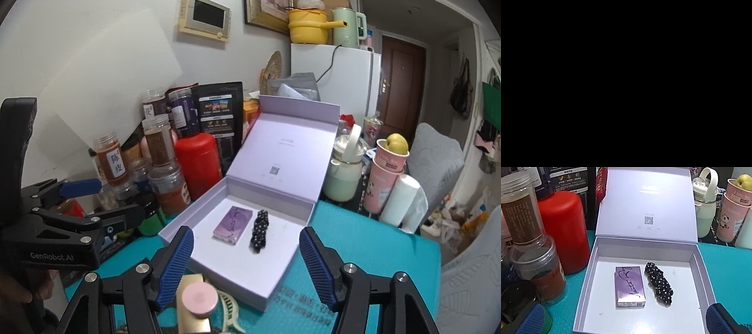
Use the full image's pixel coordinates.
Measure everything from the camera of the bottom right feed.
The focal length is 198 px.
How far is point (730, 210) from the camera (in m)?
0.475
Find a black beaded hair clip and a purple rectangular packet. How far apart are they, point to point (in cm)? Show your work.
Black beaded hair clip: at (658, 283), depth ≈ 36.7 cm
Purple rectangular packet: at (630, 286), depth ≈ 36.5 cm
Difference across the image ≈ 5.4 cm
Depth difference = 36.7 - 36.5 = 0.2 cm
Straight-line distance = √(difference across the image² + depth difference²) = √(5.4² + 0.2²) = 5.4 cm
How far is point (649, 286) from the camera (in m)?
0.389
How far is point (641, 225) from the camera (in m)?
0.426
